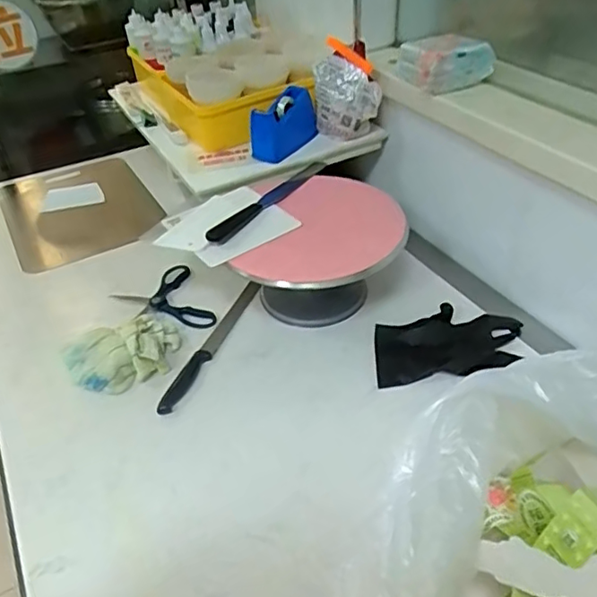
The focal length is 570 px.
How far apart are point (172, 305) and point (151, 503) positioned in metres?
0.36

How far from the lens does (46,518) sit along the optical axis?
67.5cm

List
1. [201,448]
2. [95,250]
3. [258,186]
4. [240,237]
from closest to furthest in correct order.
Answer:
1. [201,448]
2. [240,237]
3. [258,186]
4. [95,250]

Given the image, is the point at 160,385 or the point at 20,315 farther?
the point at 20,315

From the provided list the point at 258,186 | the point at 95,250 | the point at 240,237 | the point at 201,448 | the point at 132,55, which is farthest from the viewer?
the point at 132,55

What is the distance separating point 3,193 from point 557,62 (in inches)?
51.24

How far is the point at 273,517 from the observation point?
2.153 feet

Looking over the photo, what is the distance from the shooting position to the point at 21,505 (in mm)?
705

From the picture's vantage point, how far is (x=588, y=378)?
0.46 meters

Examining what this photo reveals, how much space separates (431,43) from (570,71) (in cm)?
48.1

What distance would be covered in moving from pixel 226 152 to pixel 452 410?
2.408ft

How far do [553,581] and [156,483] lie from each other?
46.8 centimetres

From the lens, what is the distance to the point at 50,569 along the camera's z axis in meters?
0.62

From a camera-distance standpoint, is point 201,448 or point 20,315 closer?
point 201,448

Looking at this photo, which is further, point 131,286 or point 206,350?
point 131,286

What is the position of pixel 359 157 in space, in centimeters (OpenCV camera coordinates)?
(11.5, -26.9, 109.2)

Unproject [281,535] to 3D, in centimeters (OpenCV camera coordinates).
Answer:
(-1.8, 26.2, 63.2)

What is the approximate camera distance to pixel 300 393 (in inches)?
31.48

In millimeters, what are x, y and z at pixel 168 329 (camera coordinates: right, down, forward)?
(-200, 48, 884)

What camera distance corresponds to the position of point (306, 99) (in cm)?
102.9

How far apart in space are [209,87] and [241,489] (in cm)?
69.6

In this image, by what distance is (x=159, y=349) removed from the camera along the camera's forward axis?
837mm

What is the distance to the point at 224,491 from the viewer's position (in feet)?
2.26
